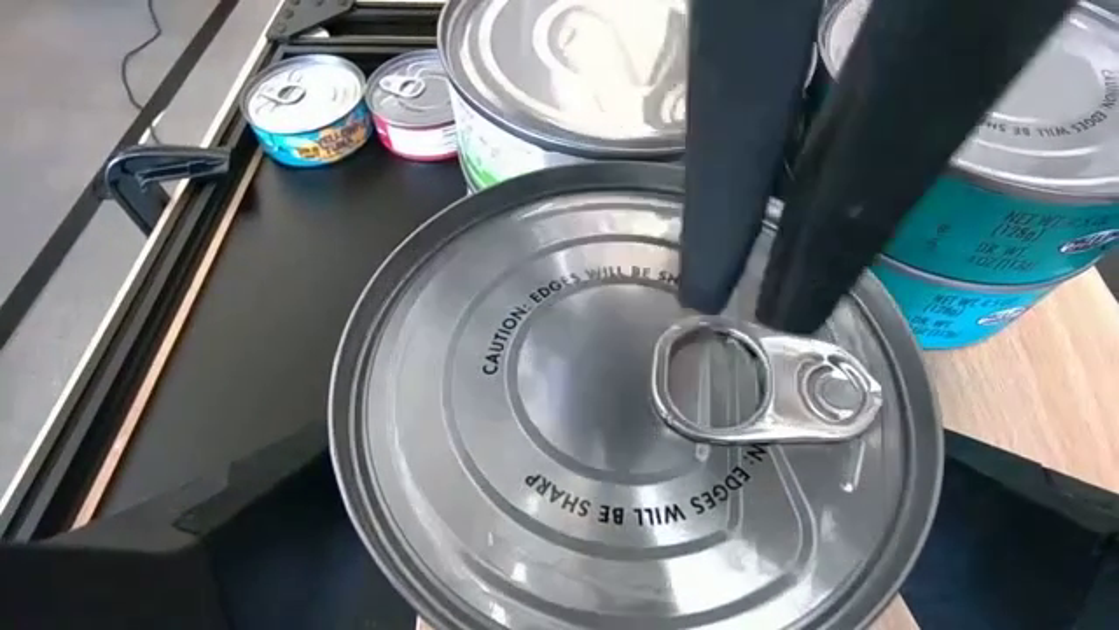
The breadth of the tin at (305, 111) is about 3 inches.
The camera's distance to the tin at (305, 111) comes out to 15 inches.
